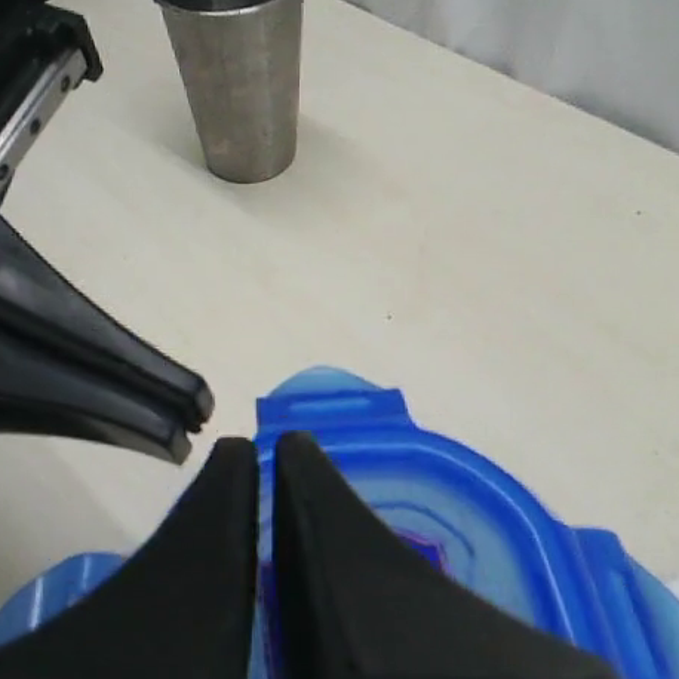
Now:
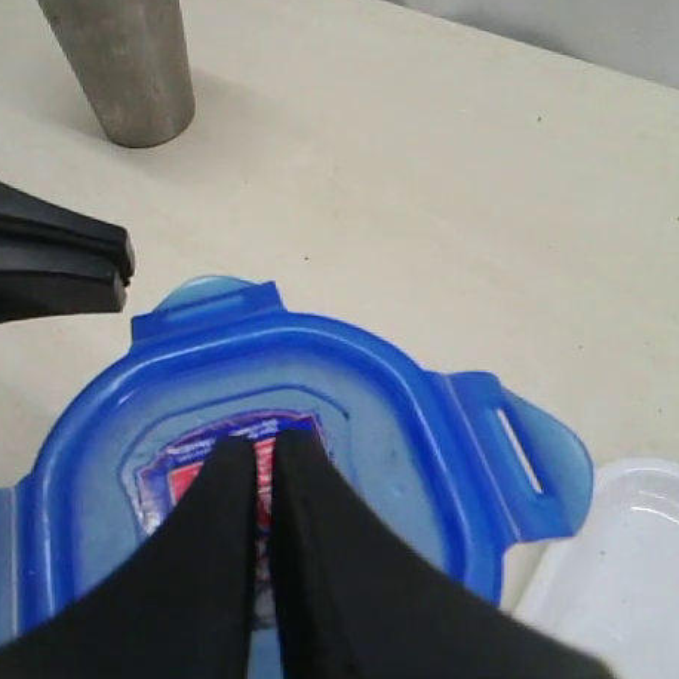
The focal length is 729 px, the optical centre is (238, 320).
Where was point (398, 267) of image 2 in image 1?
[479, 338]
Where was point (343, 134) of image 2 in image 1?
[437, 197]
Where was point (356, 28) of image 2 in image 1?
[461, 94]
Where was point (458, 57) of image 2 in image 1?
[561, 136]
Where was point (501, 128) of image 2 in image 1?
[597, 214]
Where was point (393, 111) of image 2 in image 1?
[490, 182]
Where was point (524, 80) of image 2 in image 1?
[624, 170]
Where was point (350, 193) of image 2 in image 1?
[439, 257]
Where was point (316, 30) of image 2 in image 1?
[422, 90]
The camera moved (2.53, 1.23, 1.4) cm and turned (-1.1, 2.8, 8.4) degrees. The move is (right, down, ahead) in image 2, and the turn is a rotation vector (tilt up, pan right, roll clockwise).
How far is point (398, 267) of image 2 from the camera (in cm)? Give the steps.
Match in image 1: (479, 338)
Lens distortion: small
Corrected for the turn = (479, 338) rotated by (1.1, -2.8, -8.4) degrees = (439, 292)
Shift in x = 439 - 398 = 41 px
Pixels from centre = 439 - 238 = 201 px
Depth = (focal length * move right - pixels from centre * move ahead) / shift = (729 * 2.53 - 201 * 1.4) / 41 = (1844.37 - 281.4) / 41 = 1562.97 / 41 = 38.1 cm
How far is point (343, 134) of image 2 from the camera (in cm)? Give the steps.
Match in image 1: (437, 197)
Lens distortion: small
Corrected for the turn = (437, 197) rotated by (1.1, -2.8, -8.4) degrees = (379, 159)
Shift in x = 379 - 343 = 36 px
Pixels from centre = 379 - 238 = 141 px
Depth = (focal length * move right - pixels from centre * move ahead) / shift = (729 * 2.53 - 141 * 1.4) / 36 = (1844.37 - 197.4) / 36 = 1646.97 / 36 = 45.7 cm
